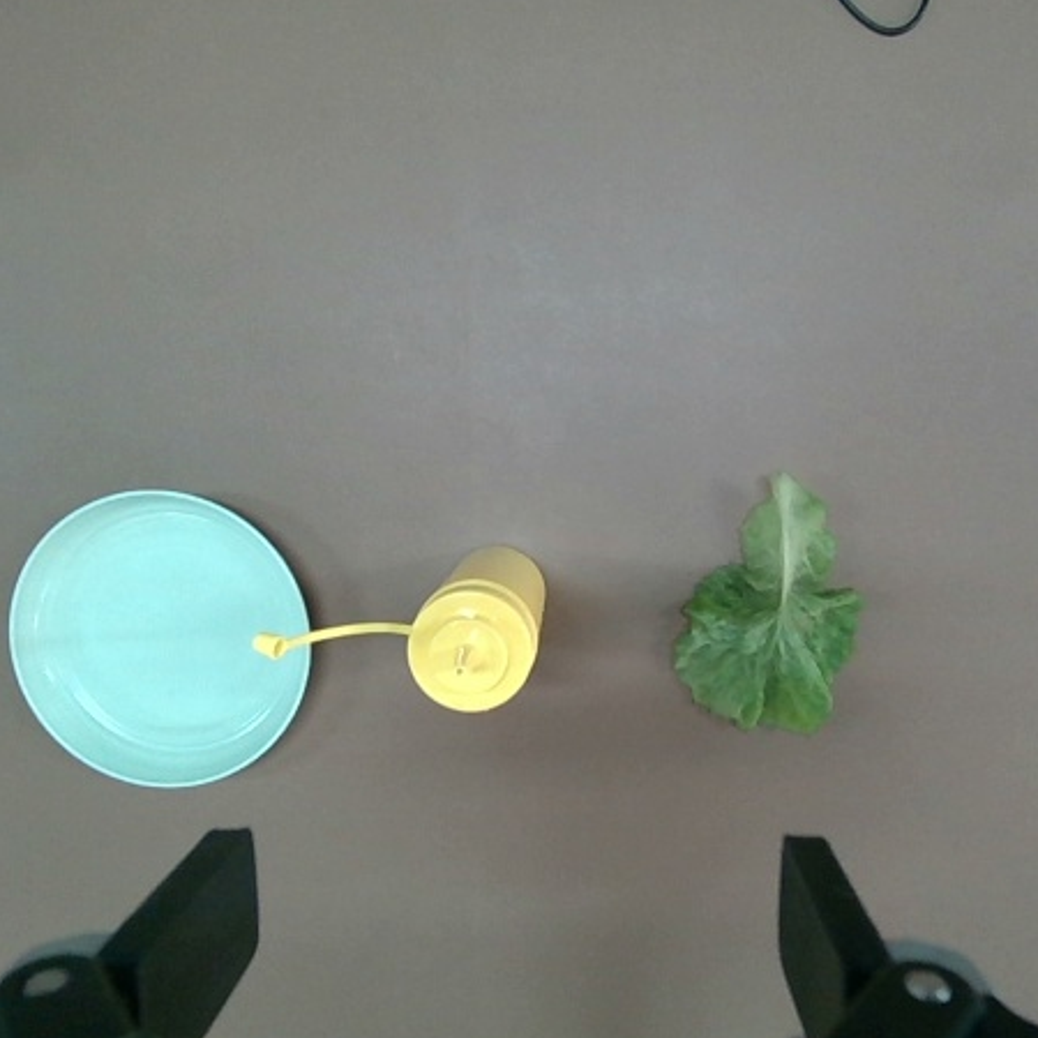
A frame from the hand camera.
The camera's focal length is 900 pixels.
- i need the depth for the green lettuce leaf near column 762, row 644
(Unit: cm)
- ~58.8 cm
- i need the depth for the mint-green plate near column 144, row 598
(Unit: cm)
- ~59.4 cm
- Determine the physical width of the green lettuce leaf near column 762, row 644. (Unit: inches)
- ~4.1 in
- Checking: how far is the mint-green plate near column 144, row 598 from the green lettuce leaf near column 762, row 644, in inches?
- ~16.2 in
